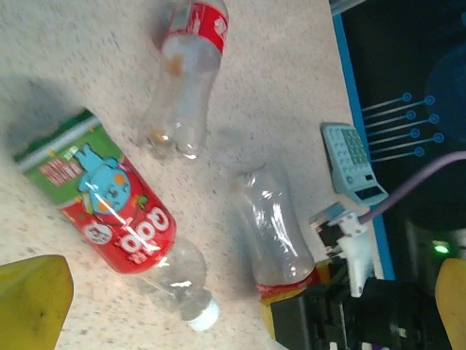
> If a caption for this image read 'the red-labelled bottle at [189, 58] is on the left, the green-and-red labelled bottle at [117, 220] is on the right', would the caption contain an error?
yes
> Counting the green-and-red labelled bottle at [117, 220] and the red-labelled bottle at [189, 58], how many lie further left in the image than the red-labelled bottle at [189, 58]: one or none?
one
